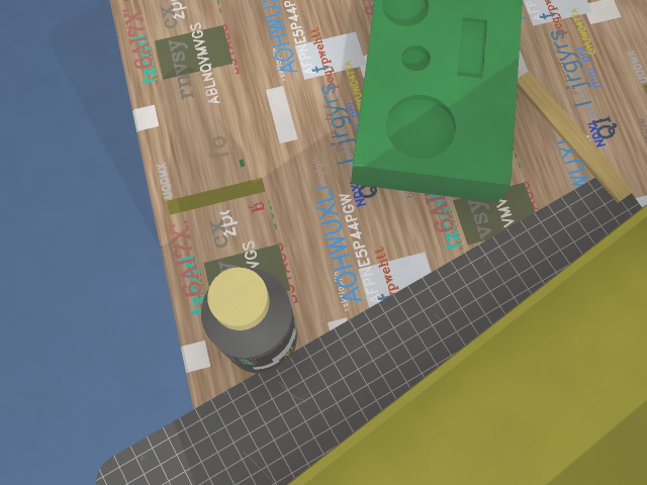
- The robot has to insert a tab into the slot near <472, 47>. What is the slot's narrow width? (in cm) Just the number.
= 1.8
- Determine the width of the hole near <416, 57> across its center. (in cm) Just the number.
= 2.0
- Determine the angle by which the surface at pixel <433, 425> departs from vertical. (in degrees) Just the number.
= 90
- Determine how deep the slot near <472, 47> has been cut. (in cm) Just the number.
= 0.4
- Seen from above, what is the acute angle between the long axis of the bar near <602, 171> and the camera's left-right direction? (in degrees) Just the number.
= 55
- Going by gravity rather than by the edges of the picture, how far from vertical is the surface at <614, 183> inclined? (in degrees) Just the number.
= 90
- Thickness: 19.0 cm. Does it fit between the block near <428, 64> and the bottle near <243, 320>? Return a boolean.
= false
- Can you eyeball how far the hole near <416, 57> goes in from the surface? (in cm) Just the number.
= 0.6
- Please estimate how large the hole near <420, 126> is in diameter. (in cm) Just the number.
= 4.8
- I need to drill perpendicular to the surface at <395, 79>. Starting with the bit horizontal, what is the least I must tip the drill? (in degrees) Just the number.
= 90
